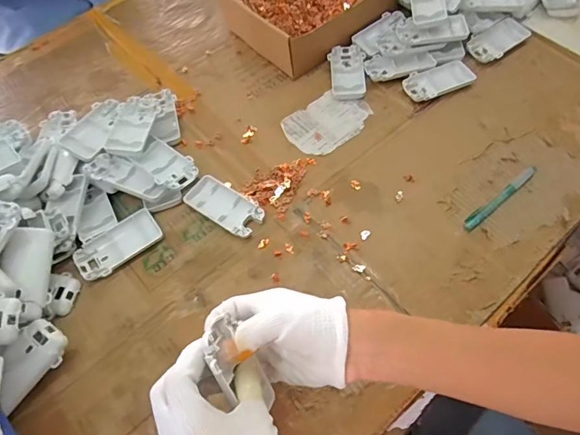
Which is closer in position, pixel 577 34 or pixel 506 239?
pixel 506 239

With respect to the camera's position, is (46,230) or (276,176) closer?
(46,230)

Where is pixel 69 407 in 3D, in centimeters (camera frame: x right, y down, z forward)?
(-21.3, 18.4, 43.9)

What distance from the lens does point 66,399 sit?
1.452 feet

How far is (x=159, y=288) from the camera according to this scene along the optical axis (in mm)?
489

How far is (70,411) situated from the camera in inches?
17.17

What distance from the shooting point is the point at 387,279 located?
0.474 meters

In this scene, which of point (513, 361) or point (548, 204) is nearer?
point (513, 361)

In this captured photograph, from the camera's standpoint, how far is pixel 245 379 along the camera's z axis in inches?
13.96

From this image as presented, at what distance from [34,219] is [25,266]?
0.205 ft

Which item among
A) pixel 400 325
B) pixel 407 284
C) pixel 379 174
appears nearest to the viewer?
pixel 400 325

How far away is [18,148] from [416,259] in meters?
0.486

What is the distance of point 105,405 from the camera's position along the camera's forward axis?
437 millimetres

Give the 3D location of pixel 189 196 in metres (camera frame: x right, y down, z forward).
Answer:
(-0.117, -0.024, 0.528)

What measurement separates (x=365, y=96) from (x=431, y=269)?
256mm

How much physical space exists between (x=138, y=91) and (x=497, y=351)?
21.66 inches

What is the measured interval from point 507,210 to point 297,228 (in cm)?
24.3

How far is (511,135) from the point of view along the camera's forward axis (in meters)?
0.551

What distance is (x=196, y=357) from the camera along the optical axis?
0.335m

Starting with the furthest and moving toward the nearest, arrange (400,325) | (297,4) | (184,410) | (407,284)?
1. (297,4)
2. (407,284)
3. (400,325)
4. (184,410)

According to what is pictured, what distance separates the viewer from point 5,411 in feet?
1.370

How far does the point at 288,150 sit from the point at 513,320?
391 millimetres

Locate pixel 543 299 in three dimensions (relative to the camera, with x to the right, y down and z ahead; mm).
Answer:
(429, 139, 734)
